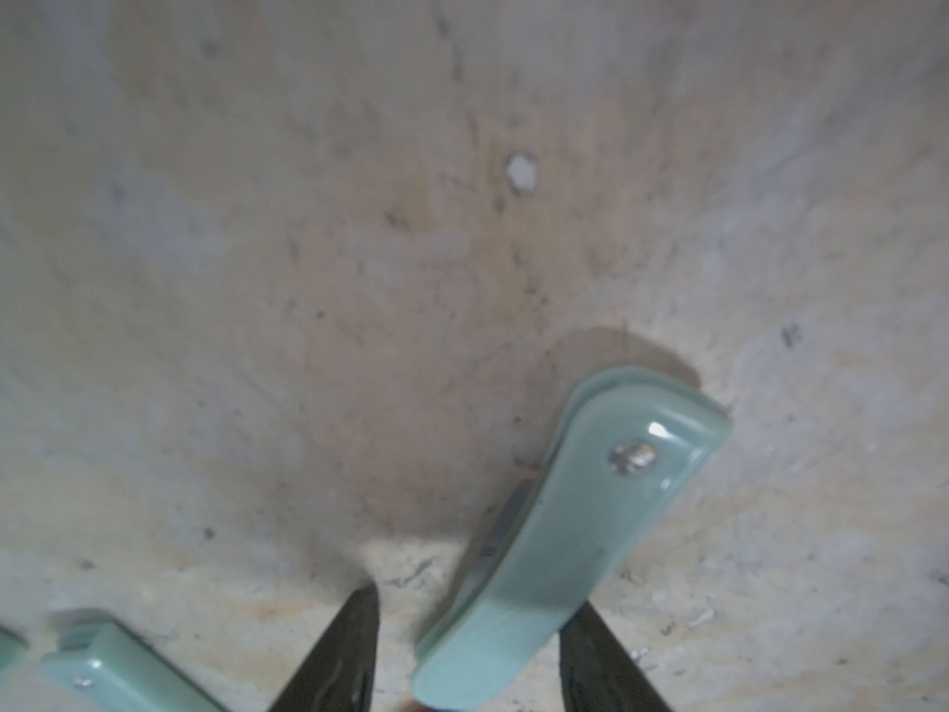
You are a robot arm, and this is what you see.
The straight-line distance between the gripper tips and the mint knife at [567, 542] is 0.039 m.
